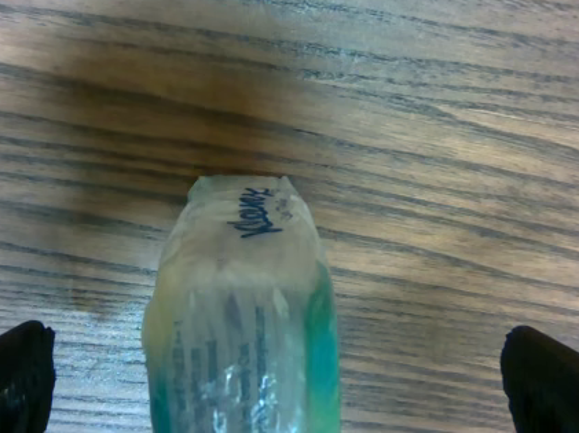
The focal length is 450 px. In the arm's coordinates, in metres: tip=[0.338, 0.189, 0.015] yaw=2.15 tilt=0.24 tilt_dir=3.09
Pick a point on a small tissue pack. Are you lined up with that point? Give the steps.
Small tissue pack: pixel (245, 309)
Going straight down, the gripper lands at: (276, 298)
Error right in the image ≈ -0.010 m
Error up in the image ≈ 0.025 m (measured parallel to the ground, though from here the point appears below the landing spot)
Image right, in the arm's axes = (cos(yaw), sin(yaw)) = (cos(2.15), sin(2.15)) = (-0.547, 0.837)
Image up, in the arm's axes = (-sin(yaw), cos(yaw)) = (-0.837, -0.547)
Move = error right × image right + error up × image up = -0.010 × (-0.547, 0.837) + 0.025 × (-0.837, -0.547) = (-0.015, -0.022) m
New position = tip + move = (0.338, 0.189) + (-0.015, -0.022) = (0.323, 0.167) m
Distance to move = √((-0.015)² + (-0.022)²) = 0.027 m
Lined up (within 0.02 m)? 0.027 ≥ 0.02, so no
